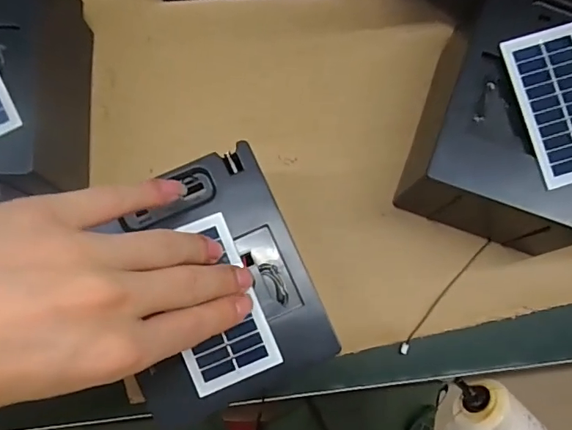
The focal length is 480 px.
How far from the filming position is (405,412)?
1.618 feet

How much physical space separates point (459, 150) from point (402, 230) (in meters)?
0.083

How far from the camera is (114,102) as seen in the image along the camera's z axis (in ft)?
1.210

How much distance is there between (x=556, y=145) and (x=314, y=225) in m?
0.162

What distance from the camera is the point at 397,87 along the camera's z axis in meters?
0.376

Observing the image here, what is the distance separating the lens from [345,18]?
38.6 cm

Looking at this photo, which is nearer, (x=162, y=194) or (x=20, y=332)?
(x=20, y=332)

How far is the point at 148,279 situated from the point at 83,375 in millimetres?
46

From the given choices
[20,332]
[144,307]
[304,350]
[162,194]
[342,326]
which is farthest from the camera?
[342,326]

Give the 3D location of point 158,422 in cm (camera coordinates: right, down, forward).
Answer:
(-14.6, 23.7, 51.5)

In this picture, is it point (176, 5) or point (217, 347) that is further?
point (176, 5)

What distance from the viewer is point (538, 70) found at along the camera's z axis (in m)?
0.307

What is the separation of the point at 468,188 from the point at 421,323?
0.108 metres

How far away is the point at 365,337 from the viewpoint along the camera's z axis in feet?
1.136

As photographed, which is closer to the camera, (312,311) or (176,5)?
(312,311)

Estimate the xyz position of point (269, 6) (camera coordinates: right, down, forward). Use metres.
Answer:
(-0.012, -0.152, 0.390)

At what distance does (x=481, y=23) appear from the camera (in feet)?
1.026

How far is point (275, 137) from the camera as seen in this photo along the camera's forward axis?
37.5 cm

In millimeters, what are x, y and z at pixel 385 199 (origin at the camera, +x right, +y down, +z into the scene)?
(75, -9, 366)

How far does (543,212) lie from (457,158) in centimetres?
6.2

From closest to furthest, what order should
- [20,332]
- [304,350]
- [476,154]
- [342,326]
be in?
1. [20,332]
2. [304,350]
3. [476,154]
4. [342,326]

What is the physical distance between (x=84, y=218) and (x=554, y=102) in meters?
0.277

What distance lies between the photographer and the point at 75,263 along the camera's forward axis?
0.595 ft
